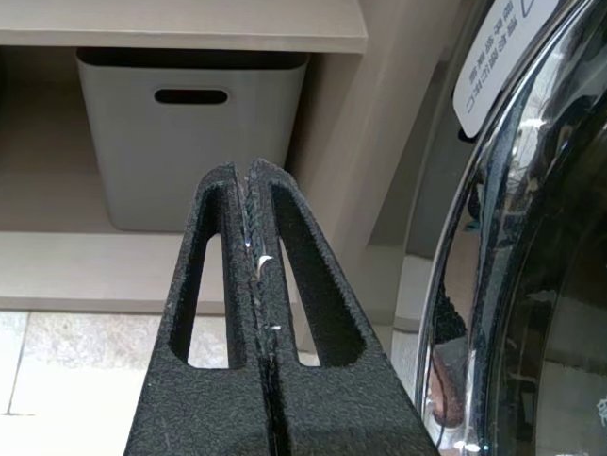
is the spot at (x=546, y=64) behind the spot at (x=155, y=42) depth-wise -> No.
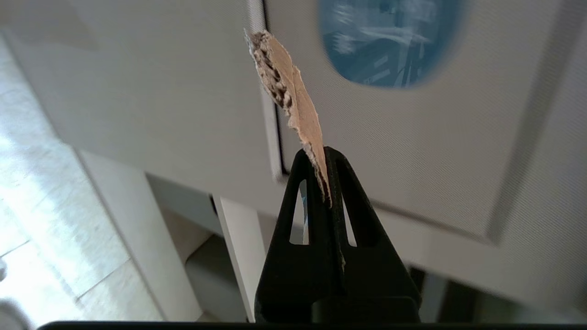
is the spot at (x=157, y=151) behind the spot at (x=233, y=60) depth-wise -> Yes.
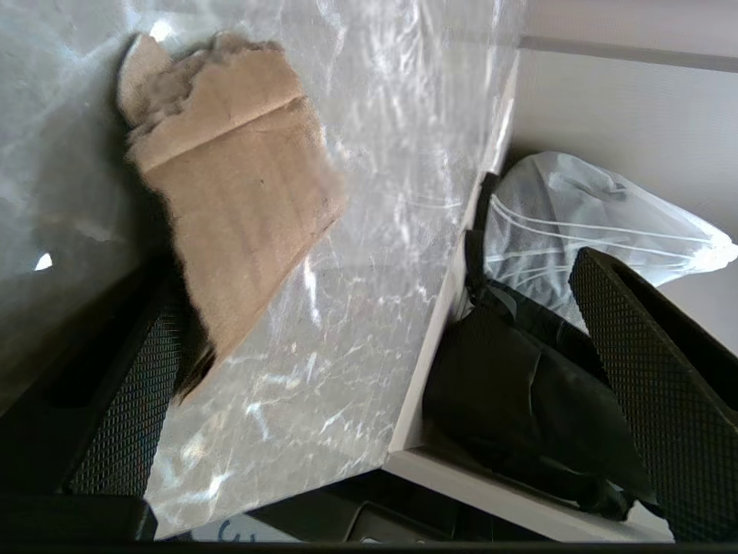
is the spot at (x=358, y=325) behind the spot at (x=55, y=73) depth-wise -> Yes.
